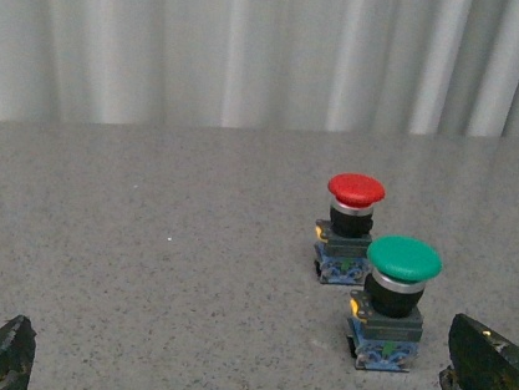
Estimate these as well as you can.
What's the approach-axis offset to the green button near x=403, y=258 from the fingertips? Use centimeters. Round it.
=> Still 14 centimeters.
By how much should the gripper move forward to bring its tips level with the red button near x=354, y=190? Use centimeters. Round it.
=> 22 centimeters forward.
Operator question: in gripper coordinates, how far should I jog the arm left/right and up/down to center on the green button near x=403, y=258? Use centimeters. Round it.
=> The gripper should go 11 centimeters right and 8 centimeters down.
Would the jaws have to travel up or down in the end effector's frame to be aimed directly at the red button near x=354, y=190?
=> In the gripper's frame, the vertical direction toward the red button near x=354, y=190 is down.
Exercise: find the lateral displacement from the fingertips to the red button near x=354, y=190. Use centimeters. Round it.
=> 10 centimeters right or so.
